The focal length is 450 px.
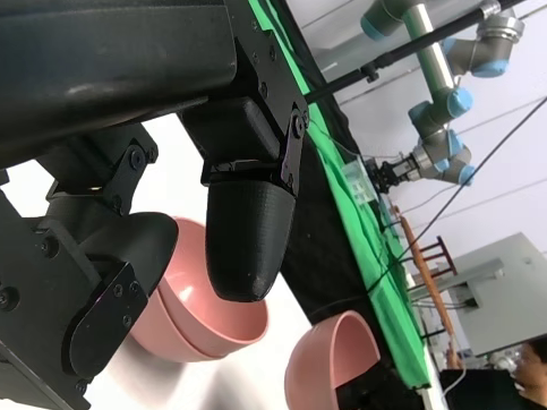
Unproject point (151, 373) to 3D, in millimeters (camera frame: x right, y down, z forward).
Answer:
(-95, 130, 342)

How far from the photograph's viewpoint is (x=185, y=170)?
0.554 metres

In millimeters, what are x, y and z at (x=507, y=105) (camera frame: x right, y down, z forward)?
(1068, -454, 2103)

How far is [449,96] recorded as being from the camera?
52.19 inches

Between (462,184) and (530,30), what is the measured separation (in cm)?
88.6

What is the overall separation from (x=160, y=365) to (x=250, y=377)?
16.3cm

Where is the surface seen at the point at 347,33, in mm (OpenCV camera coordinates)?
(345, -810, 2128)

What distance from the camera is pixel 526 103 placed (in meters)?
2.090

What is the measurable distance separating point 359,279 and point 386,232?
495mm

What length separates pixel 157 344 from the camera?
12.16 inches

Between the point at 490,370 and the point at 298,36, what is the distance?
136.3 centimetres

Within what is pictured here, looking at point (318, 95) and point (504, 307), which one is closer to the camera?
point (318, 95)

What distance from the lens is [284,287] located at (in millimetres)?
724

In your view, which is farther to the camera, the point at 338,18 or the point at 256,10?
the point at 338,18

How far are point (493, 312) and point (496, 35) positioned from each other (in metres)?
1.029

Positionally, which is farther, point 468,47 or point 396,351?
point 468,47

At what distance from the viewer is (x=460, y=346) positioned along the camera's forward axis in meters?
1.887

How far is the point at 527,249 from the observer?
173.8 centimetres

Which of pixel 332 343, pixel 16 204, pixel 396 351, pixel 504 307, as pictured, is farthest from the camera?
pixel 504 307

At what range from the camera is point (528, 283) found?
62.65 inches

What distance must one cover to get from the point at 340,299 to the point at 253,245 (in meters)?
1.043

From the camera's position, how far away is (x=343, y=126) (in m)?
1.560

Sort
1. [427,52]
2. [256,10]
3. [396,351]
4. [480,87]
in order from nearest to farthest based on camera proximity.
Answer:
1. [256,10]
2. [396,351]
3. [427,52]
4. [480,87]
